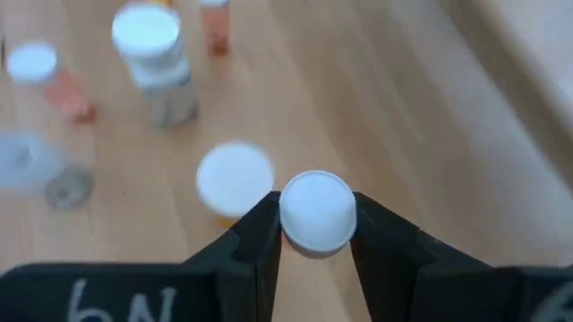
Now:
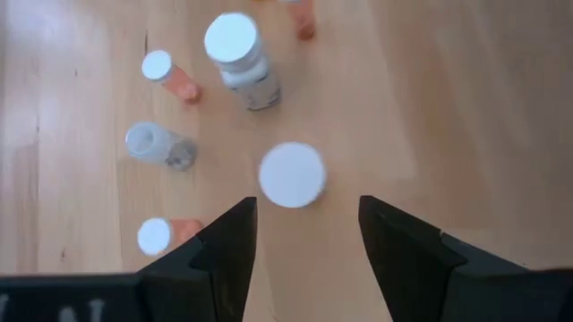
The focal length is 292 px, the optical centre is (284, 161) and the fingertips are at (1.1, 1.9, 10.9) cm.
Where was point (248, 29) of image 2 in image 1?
[167, 23]
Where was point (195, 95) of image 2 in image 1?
[87, 112]
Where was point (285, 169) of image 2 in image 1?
[228, 172]
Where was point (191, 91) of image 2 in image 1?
[80, 106]
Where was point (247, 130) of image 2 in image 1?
[162, 148]
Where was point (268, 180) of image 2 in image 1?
[209, 187]
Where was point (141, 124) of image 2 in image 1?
[9, 137]
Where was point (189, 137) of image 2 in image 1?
[80, 164]
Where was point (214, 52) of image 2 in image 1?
[126, 43]
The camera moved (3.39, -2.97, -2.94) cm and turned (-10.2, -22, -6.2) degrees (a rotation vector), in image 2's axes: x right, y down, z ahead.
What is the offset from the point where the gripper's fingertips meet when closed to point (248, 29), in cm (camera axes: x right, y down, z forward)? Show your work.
In image 1: (167, 23)
Lens distortion: small
Without the rotation = (167, 23) rotated by (10.2, 22, 6.2) degrees = (298, -42)
Disparity in y = -42 - 29 = -71 px
Pixels from centre = -42 - 161 = -203 px
Depth = (focal length × move down - pixels from centre × move ahead) / disparity = (292 × (-2.97) - (-203) × (-2.94)) / (-71) = (-867.24 - 596.82) / (-71) = -1464.06 / (-71) = 20.6 cm
Right of the camera = (x - centre x) × depth / focal length = (248 - 284) × 20.6 / 292 = -2.5 cm
Down from the camera = (y - centre y) × depth / focal length = (29 - 161) × 20.6 / 292 = -9.3 cm
Offset = (right, down, depth) - fingertips = (-2.5, -9.3, 20.6) - (1.1, 1.9, 10.9) = (-3.6, -11.2, 9.7) cm
Between the fingers? no
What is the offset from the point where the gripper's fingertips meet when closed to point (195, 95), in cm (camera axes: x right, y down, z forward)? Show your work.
In image 1: (87, 112)
Lens distortion: small
Without the rotation = (87, 112) rotated by (10.2, 22, 6.2) degrees = (225, 55)
Disparity in y = 55 - 95 = -40 px
Pixels from centre = 55 - 161 = -106 px
Depth = (focal length × move down - pixels from centre × move ahead) / disparity = (292 × (-2.97) - (-106) × (-2.94)) / (-40) = (-867.24 - 311.64) / (-40) = -1178.88 / (-40) = 29.5 cm
Right of the camera = (x - centre x) × depth / focal length = (195 - 284) × 29.5 / 292 = -9.0 cm
Down from the camera = (y - centre y) × depth / focal length = (95 - 161) × 29.5 / 292 = -6.7 cm
Offset = (right, down, depth) - fingertips = (-9.0, -6.7, 29.5) - (1.1, 1.9, 10.9) = (-10.1, -8.6, 18.6) cm
Between the fingers? no
